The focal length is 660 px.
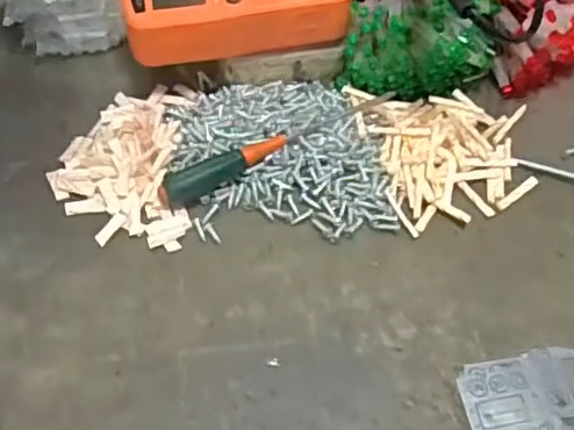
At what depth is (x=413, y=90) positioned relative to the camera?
1.329ft

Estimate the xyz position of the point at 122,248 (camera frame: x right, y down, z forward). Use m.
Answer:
(-0.088, 0.018, 0.350)

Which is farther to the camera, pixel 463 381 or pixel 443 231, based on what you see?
pixel 443 231

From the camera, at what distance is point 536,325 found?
13.30 inches

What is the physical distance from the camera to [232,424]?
30.5 cm

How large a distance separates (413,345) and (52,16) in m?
0.287

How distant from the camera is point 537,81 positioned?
409 millimetres

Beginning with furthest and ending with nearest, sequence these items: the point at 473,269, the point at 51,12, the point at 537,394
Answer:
the point at 51,12 → the point at 473,269 → the point at 537,394

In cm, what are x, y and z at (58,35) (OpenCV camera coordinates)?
(-14.3, -11.2, 41.1)

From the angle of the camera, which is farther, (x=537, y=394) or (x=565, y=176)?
(x=565, y=176)

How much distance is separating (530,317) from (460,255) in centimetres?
4.7

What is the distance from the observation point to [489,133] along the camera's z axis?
399 millimetres

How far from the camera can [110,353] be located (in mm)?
318

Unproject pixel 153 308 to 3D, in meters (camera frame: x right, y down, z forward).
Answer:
(-0.067, 0.047, 0.333)

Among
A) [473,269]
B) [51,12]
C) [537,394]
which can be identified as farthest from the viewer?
[51,12]

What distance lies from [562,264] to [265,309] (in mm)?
160

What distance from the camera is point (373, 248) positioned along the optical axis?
357mm

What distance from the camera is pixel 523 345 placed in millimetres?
332

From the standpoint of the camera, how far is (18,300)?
1.095 ft

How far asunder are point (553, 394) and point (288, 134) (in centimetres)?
19.2

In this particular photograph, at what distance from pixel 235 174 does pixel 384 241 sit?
89 mm

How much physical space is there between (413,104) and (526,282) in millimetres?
125
